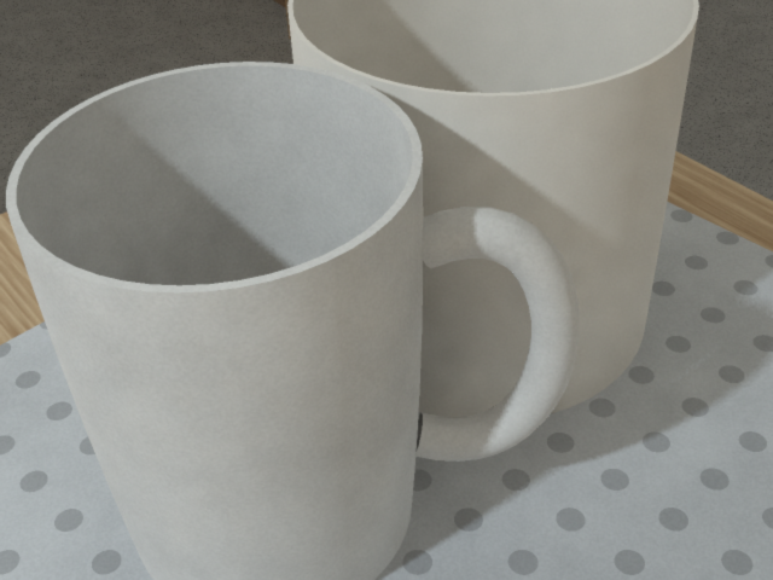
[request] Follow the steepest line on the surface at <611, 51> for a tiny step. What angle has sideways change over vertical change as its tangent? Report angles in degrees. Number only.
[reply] 0
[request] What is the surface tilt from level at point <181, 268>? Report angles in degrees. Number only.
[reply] 88
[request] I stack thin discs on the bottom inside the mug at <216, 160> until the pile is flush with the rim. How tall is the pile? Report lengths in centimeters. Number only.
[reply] 9
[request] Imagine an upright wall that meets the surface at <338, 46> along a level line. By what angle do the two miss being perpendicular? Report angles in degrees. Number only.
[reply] 90
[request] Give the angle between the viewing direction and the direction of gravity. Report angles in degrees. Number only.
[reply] 50
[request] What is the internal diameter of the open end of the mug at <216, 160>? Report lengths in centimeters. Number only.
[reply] 7
